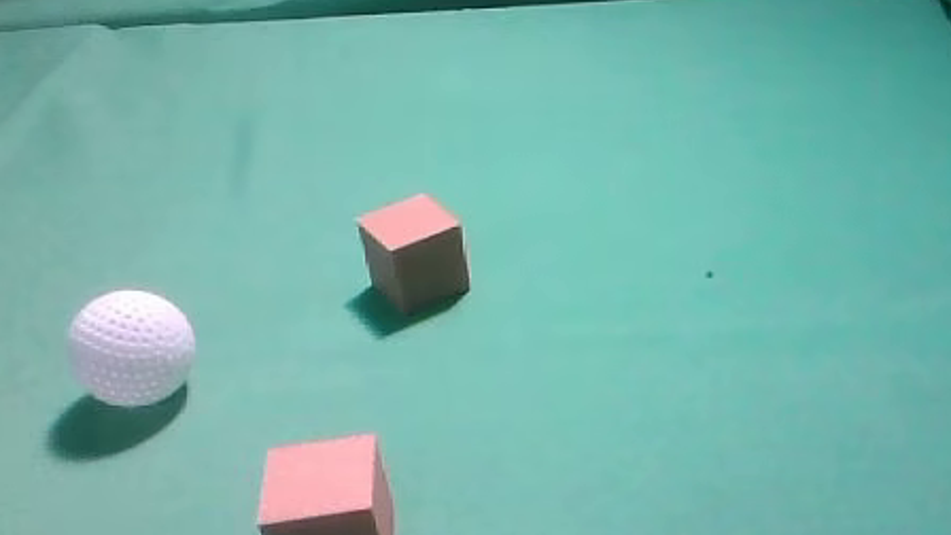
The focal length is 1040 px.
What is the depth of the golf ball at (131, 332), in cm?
35.3
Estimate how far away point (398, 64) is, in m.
0.622
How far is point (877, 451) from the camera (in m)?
0.328
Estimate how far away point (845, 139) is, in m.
0.507
